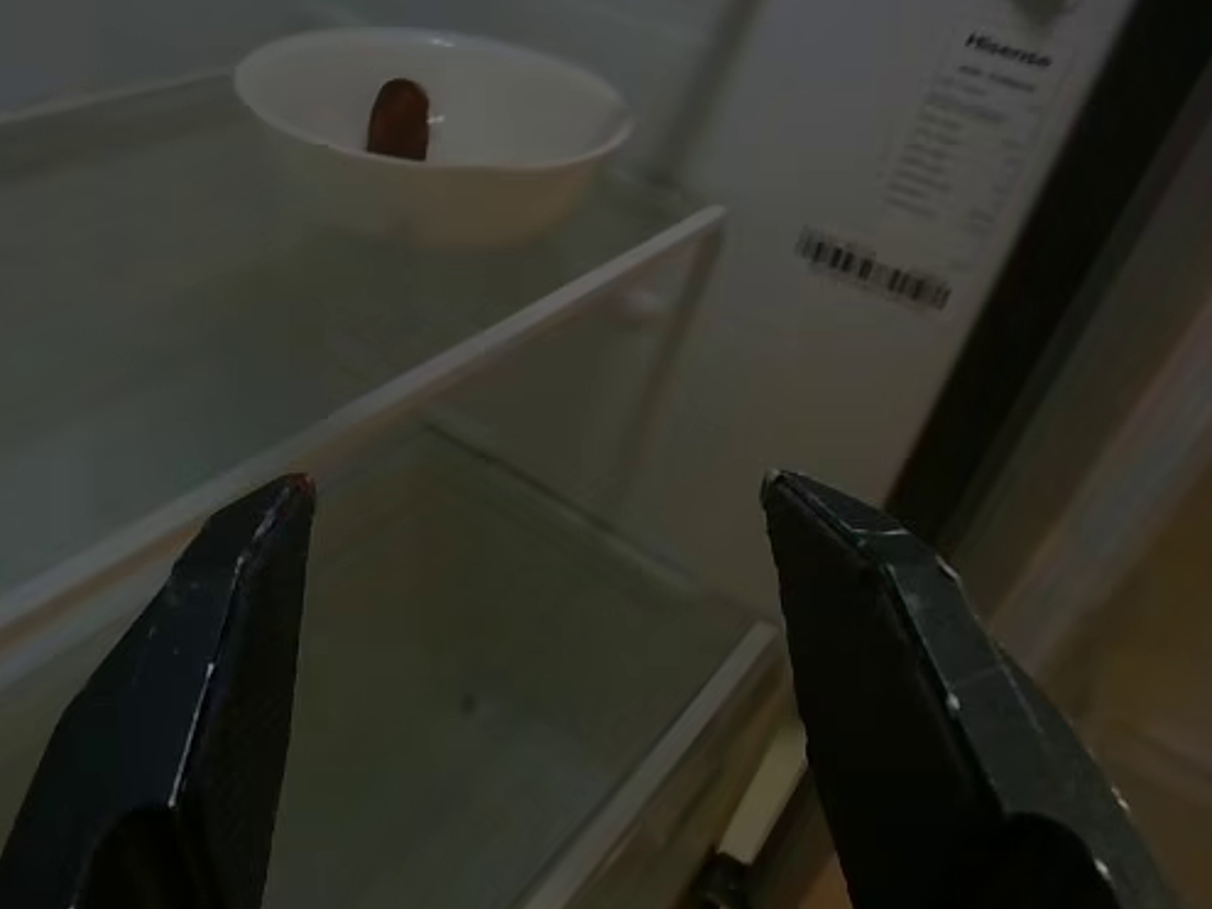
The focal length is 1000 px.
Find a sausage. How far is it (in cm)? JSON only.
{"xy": [397, 116], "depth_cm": 39.5}
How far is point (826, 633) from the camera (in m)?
0.09
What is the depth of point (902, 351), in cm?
42.1
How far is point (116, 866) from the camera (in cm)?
6.4
